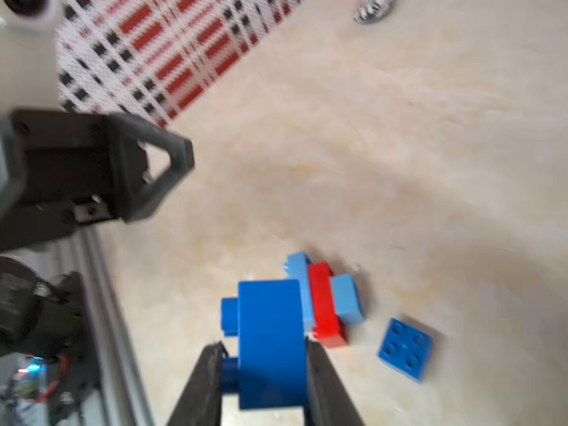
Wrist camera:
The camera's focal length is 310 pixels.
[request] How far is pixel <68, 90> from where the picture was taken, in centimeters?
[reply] 53.0 cm
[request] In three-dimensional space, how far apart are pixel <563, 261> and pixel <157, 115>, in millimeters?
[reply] 677 mm
